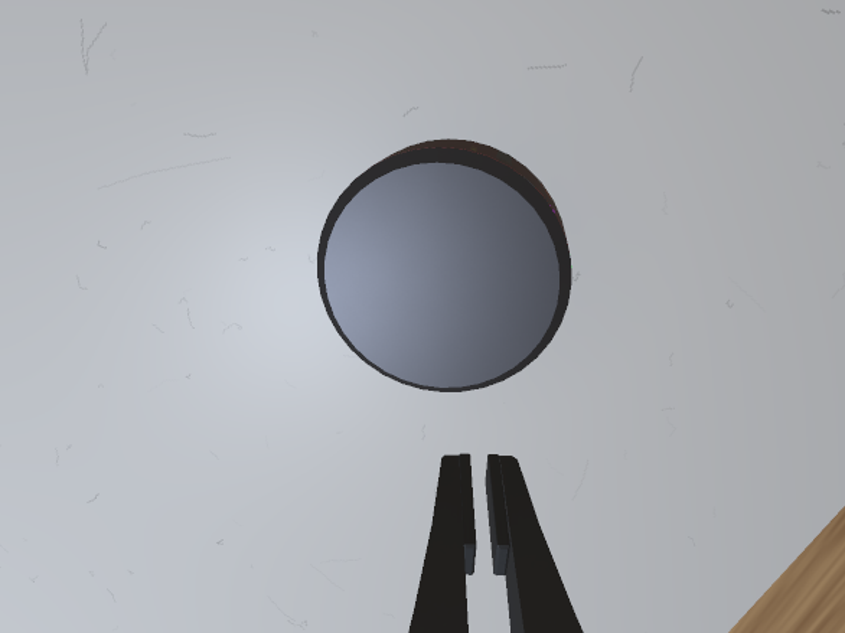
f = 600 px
Query: To get my fingers lined up with the can, which way and how far do I move sideways in centimetres?
Result: Left by 0.5 centimeters.
Query: To get my fingers lined up with pixel (x=479, y=286), which way and how far do I move sideways in centimetres?
Result: Right by 0.5 centimeters.
Query: To get my fingers lined up with pixel (x=302, y=80), which way and how far do I move sideways in centimetres?
Result: Left by 5.7 centimeters.
Query: To get my fingers lined up with pixel (x=766, y=139), which way and how far do I move sideways in centimetres?
Result: Right by 10.0 centimeters.
Query: In its own camera frame, must the tool tip rise or drop to point straight at pixel (x=766, y=139)?
Result: Up.
